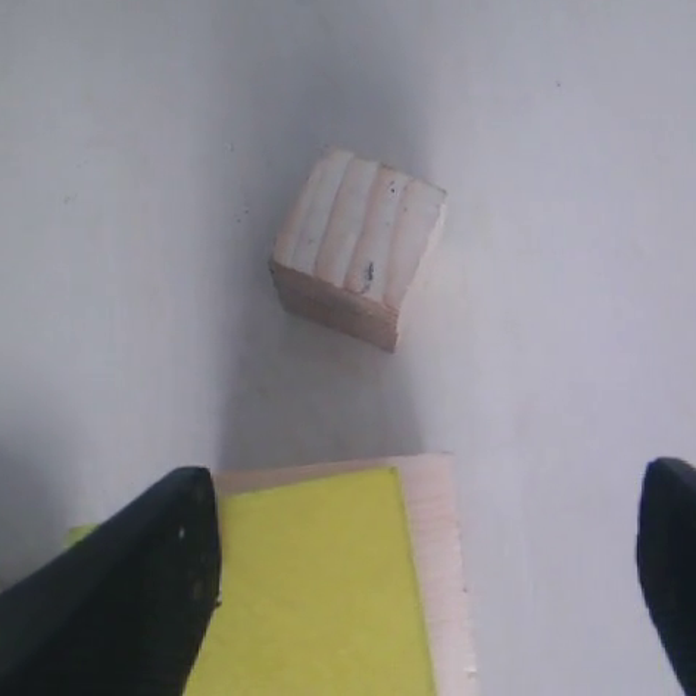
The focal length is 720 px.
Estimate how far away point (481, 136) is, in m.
0.327
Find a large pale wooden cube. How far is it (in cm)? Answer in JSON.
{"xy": [361, 231], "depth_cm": 25.5}
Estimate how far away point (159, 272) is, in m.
0.299
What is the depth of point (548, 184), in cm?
31.9
